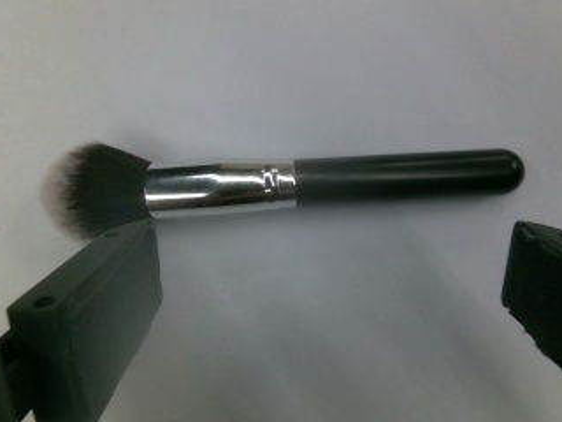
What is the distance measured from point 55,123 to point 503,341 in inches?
7.52

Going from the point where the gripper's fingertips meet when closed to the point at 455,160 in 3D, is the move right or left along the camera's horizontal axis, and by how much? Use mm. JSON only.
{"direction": "right", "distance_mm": 46}

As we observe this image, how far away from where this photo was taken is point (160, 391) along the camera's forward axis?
0.146 metres

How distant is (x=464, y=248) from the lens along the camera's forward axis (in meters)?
0.138

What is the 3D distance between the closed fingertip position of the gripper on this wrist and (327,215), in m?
0.032

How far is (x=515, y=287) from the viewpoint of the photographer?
86 mm

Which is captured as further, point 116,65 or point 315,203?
point 116,65

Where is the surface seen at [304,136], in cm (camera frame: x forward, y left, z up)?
(14.6, -0.9, 2.8)

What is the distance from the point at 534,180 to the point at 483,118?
1.16 inches

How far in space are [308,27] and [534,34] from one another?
0.282ft

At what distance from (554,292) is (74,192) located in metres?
0.135

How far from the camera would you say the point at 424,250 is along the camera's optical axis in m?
0.139

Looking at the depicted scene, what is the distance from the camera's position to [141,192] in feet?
0.423

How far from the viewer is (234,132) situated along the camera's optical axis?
0.148 m

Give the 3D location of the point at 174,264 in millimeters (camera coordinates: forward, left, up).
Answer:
(148, 41, -21)

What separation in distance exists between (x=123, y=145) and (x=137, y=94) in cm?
2.1

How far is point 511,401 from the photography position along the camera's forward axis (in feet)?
0.437

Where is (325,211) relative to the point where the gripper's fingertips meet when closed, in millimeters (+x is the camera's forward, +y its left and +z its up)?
(32, -4, 6)

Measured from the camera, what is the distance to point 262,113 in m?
0.148

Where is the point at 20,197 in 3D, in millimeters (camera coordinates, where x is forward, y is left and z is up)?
(156, 104, 5)

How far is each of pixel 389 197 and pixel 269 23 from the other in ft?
0.271

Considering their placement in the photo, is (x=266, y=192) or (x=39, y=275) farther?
(x=39, y=275)

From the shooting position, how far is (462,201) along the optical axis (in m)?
0.139

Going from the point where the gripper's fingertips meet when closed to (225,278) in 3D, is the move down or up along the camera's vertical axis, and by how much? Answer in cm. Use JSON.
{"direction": "down", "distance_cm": 1.9}
